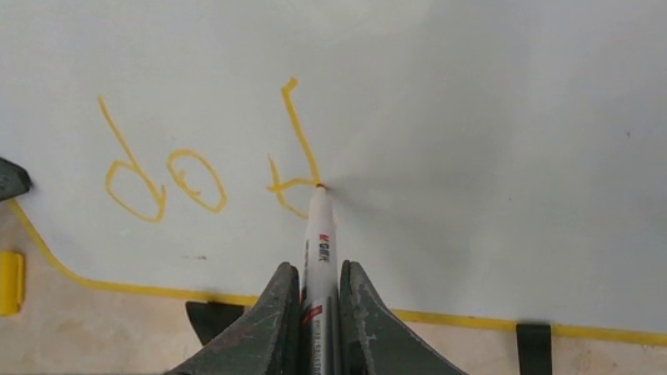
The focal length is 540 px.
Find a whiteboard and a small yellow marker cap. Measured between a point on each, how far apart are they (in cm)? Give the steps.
Whiteboard: at (555, 73), depth ≈ 15.4 cm
Small yellow marker cap: at (10, 260), depth ≈ 35.0 cm
Offset in the image plane ≈ 28.7 cm
Depth offset = 35.0 − 15.4 = 19.6 cm
Straight-line distance = √(offset in the image plane² + depth offset²) = √(28.7² + 19.6²) = 34.8 cm
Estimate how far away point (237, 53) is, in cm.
18.4
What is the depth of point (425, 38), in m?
0.16
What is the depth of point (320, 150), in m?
0.20
